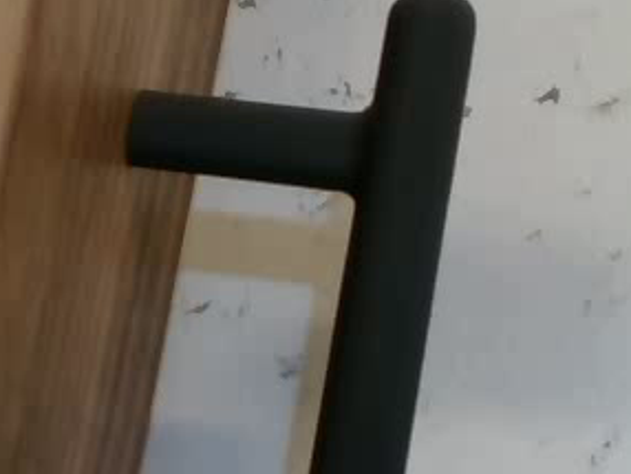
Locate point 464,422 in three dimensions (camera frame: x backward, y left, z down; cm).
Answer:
(-27.8, -3.1, 3.9)

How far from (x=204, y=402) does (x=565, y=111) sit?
0.328 ft

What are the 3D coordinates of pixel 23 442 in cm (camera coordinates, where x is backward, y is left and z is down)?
(-20.5, 4.6, 3.2)

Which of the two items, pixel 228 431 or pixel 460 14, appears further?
pixel 228 431

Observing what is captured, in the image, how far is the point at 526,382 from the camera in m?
0.279

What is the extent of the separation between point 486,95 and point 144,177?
0.084 m

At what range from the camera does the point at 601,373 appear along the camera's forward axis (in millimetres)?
278

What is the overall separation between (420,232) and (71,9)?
0.211ft

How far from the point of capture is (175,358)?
291mm

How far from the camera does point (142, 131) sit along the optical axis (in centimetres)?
23.3

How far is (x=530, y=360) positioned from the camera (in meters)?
0.280

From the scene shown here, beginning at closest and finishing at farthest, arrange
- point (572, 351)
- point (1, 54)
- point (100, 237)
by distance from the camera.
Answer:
1. point (1, 54)
2. point (100, 237)
3. point (572, 351)

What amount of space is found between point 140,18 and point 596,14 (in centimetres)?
11.0

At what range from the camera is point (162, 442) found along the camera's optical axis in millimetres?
286

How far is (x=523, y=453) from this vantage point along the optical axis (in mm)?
275

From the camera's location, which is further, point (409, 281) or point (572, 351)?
point (572, 351)

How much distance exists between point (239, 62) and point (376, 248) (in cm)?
10.8

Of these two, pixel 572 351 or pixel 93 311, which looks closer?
pixel 93 311

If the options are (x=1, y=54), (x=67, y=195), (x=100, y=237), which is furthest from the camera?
(x=100, y=237)

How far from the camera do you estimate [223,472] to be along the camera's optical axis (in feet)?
0.927

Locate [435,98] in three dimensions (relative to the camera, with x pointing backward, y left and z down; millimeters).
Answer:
(-221, -19, -22)

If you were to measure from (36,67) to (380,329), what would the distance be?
0.066m

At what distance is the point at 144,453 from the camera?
28.5 cm
